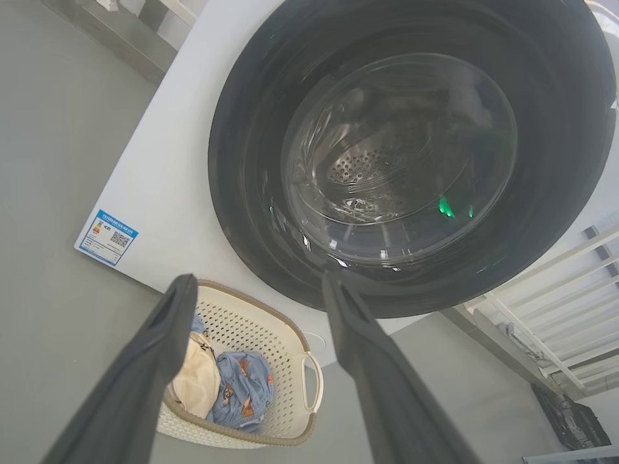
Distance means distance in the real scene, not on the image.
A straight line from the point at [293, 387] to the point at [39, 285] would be 0.44 metres long.
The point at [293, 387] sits 0.56 metres from the camera.
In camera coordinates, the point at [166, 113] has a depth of 0.35 metres.
